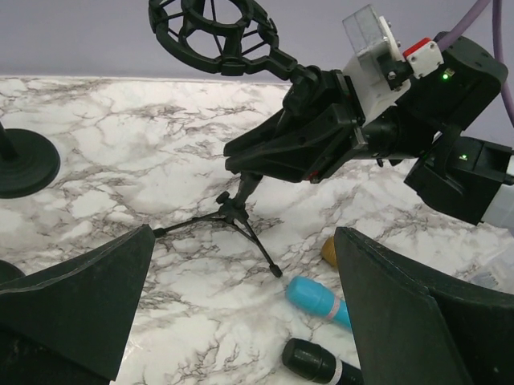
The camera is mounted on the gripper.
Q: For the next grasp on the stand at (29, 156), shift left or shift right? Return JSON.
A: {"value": "left"}
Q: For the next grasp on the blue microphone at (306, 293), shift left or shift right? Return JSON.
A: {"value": "right"}
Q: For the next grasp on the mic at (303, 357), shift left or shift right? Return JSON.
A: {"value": "right"}
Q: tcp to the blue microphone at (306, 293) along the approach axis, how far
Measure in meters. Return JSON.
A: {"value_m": 0.095}
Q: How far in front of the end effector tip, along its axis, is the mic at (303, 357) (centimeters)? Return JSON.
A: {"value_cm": 1.5}
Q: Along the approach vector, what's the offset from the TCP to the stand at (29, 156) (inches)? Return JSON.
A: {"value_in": 9.4}
